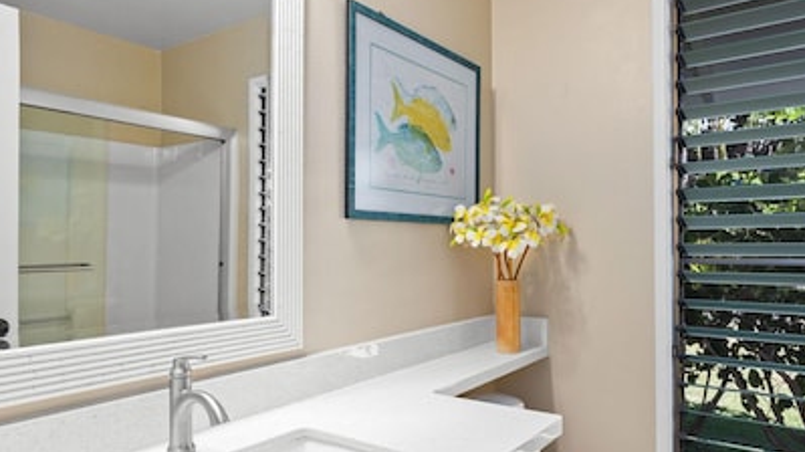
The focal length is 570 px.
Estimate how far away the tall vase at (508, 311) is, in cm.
196.3
